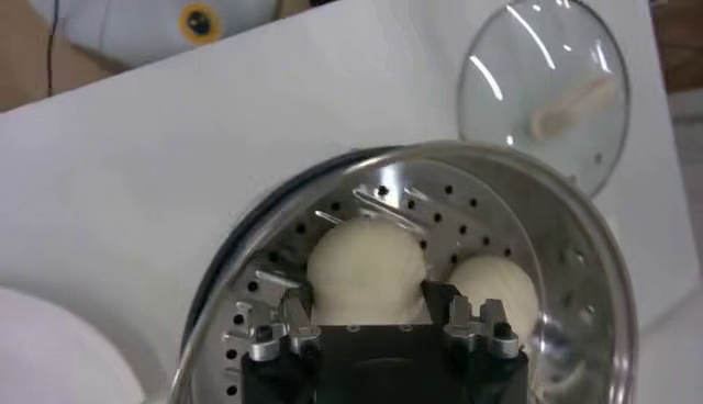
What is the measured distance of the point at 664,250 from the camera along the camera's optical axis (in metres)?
0.57

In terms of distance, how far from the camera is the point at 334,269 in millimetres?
230

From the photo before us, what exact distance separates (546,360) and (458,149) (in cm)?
22.6

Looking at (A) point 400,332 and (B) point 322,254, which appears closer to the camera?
(A) point 400,332

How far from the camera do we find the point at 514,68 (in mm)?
457

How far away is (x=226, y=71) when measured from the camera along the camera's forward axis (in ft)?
1.17

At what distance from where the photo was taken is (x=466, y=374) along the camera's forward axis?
13.8 centimetres

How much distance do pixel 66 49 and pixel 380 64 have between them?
31.70 inches

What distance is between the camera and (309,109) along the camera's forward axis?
1.257 feet

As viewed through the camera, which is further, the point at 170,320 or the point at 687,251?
the point at 687,251

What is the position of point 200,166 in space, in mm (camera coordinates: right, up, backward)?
(-151, 42, -354)

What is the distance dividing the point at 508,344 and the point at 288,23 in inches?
14.07

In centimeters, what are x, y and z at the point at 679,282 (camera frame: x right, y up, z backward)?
(53.9, -12.2, -59.4)

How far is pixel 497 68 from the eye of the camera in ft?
1.48

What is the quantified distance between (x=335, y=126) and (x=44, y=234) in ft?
0.95

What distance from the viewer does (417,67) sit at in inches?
16.46

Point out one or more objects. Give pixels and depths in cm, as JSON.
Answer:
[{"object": "steamed baozi", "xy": [368, 267], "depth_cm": 22.9}]
